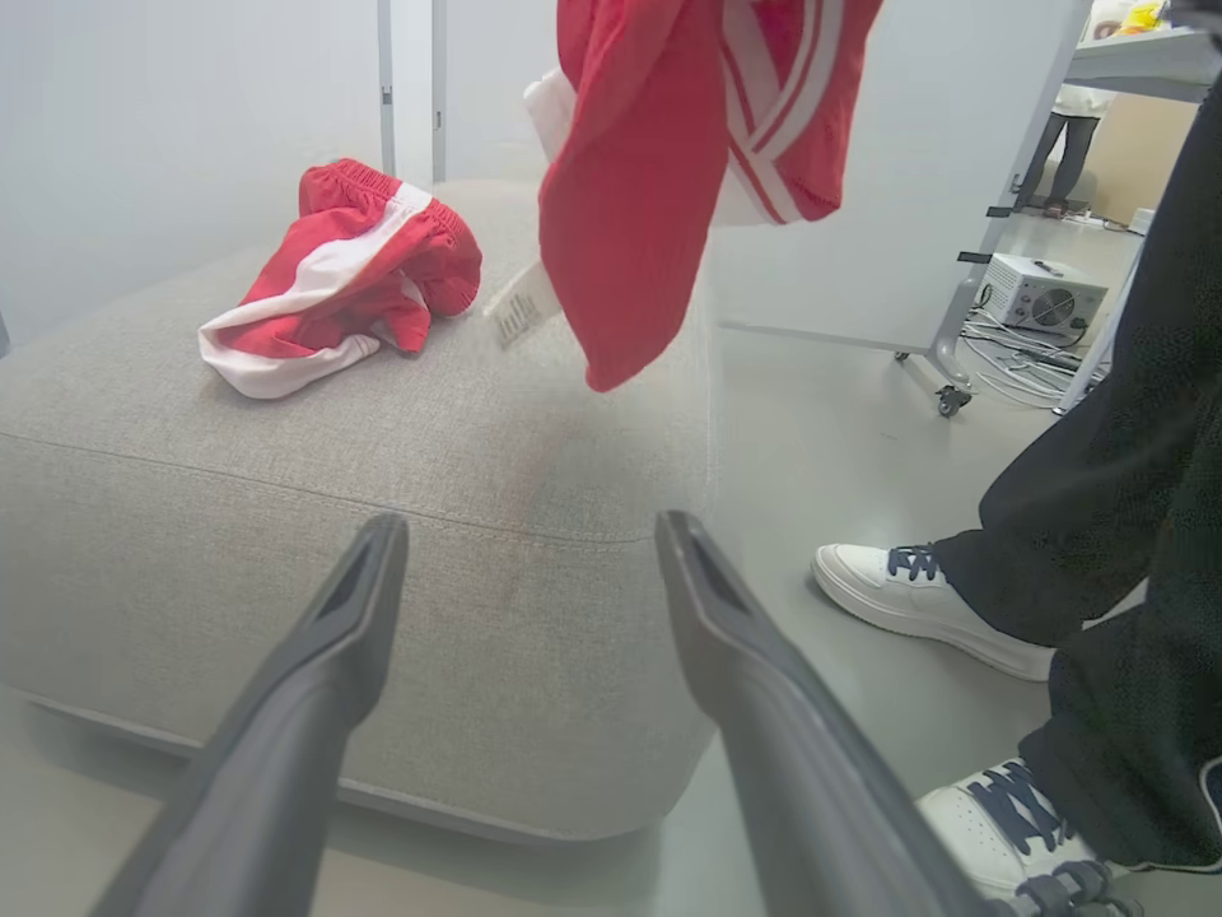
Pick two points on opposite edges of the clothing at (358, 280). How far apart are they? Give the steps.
True size ≈ 15.1 cm
Edges: (281, 396), (419, 190)
Apparent size = sqrt((419 - 281)^2 + (396 - 190)^2) = 248 px
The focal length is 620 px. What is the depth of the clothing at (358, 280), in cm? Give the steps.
Distance = focal length * true size / apparent size = 620 * 15.1 / 248 = 37.8 cm
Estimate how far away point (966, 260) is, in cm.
113.4
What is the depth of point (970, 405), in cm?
122.6
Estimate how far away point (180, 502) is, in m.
0.330
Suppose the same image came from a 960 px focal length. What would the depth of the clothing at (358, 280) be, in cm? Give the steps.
Distance = focal length * true size / apparent size = 960 * 15.1 / 248 = 58.5 cm
